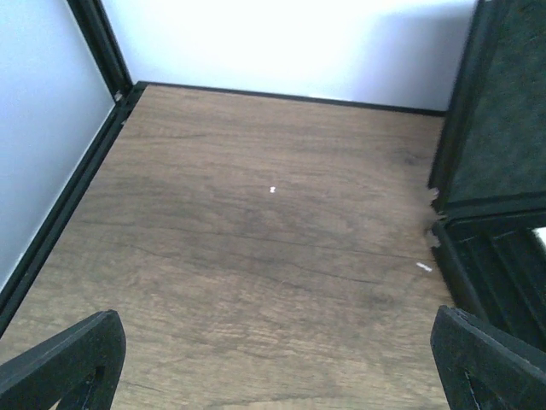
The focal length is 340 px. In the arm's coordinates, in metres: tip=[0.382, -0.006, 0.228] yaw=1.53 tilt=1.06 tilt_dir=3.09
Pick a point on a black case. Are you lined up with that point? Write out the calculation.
Black case: at (488, 175)
Going straight down, the gripper lands at: (273, 407)
Offset right in the picture: about 0.209 m
Offset up in the picture: about 0.186 m
Picture right, in the arm's axes = (cos(yaw), sin(yaw)) = (cos(1.53), sin(1.53)) = (0.041, 0.999)
Picture up, in the arm's axes = (-sin(yaw), cos(yaw)) = (-0.999, 0.041)
Move = offset right * picture right + offset up * picture up = 0.209 * (0.041, 0.999) + 0.186 * (-0.999, 0.041) = (-0.177, 0.216) m
Target = tip + move = (0.382, -0.006) + (-0.177, 0.216) = (0.205, 0.210) m
Length of the move = sqrt((-0.177)^2 + 0.216^2) = 0.279 m
Lined up (within 0.02 m)? 0.279 >= 0.02, so no
